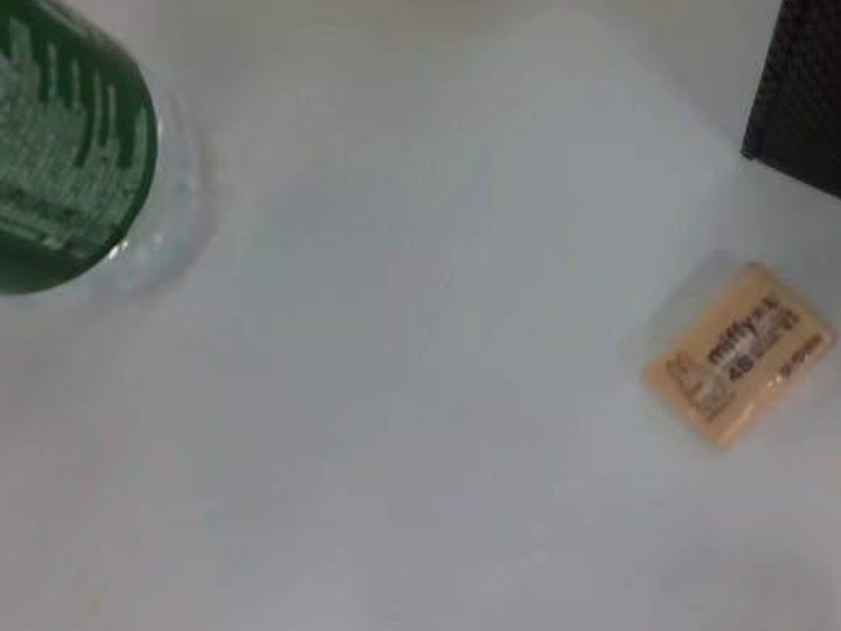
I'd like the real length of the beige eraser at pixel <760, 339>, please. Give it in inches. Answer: Roughly 1.3 inches at its longest.
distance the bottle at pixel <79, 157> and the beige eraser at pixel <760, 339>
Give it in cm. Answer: My estimate is 13.1 centimetres.
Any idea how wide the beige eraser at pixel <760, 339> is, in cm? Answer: Just about 2.2 centimetres.
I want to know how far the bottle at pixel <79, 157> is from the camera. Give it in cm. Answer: Roughly 17.7 centimetres.
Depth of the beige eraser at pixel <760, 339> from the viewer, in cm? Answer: Depth: 19.4 centimetres.
